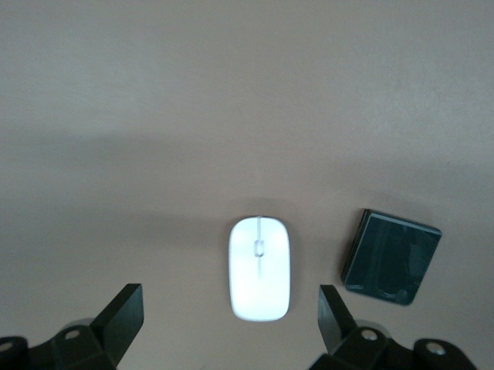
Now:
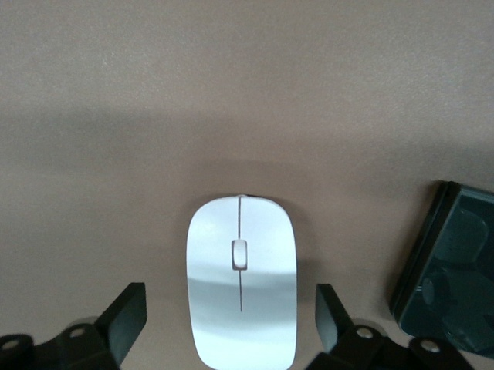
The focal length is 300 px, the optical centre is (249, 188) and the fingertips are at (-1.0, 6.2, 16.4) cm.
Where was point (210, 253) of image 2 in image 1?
[242, 248]
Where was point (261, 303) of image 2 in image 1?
[270, 275]
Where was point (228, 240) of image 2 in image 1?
[253, 240]
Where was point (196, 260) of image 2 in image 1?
[234, 251]
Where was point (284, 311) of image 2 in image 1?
[283, 279]
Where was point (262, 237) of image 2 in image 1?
[271, 239]
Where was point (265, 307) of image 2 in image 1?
[272, 277]
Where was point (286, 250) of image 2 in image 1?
[284, 246]
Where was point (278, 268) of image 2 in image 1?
[280, 255]
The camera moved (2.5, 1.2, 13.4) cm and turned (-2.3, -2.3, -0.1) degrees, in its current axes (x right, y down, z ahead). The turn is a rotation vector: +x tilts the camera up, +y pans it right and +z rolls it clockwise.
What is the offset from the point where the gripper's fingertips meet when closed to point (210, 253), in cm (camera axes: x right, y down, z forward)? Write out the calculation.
Match in image 1: (242, 248)
Lens distortion: small
With the camera's turn undone = (242, 248) rotated by (2.3, 2.3, 0.1) degrees = (254, 236)
Shift in x = 254 - 210 = 44 px
Pixels from centre = 254 - 249 = 5 px
Depth = (focal length * move right - pixels from centre * move ahead) / shift = (300 * 2.5 - 5 * 13.4) / 44 = (750 - 67) / 44 = 683 / 44 = 15.5 cm
Right of the camera = (x - centre x) * depth / focal length = (210 - 249) * 15.5 / 300 = -2.0 cm
Down from the camera = (y - centre y) * depth / focal length = (253 - 188) * 15.5 / 300 = 3.4 cm
From the fingertips = (right, down, depth) - fingertips = (-2.0, 3.4, 15.5) - (-1.0, 6.2, 16.4) = (-1.0, -2.8, -0.9) cm
Between the fingers? no
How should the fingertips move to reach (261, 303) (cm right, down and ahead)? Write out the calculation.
Match in image 1: (270, 275)
Lens distortion: small
With the camera's turn undone = (270, 275) rotated by (2.3, 2.3, 0.1) degrees = (282, 262)
Shift in y = 262 - 303 = -41 px
Pixels from centre = 262 - 188 = 74 px
Depth = (focal length * move down - pixels from centre * move ahead) / shift = (300 * 1.2 - 74 * 13.4) / (-41) = (360 - 991.6) / (-41) = -631.6 / (-41) = 15.4 cm
Right of the camera = (x - centre x) * depth / focal length = (261 - 249) * 15.4 / 300 = 0.6 cm
Down from the camera = (y - centre y) * depth / focal length = (303 - 188) * 15.4 / 300 = 5.9 cm
From the fingertips = (right, down, depth) - fingertips = (0.6, 5.9, 15.4) - (-1.0, 6.2, 16.4) = (1.6, -0.3, -1.0) cm
Between the fingers? yes
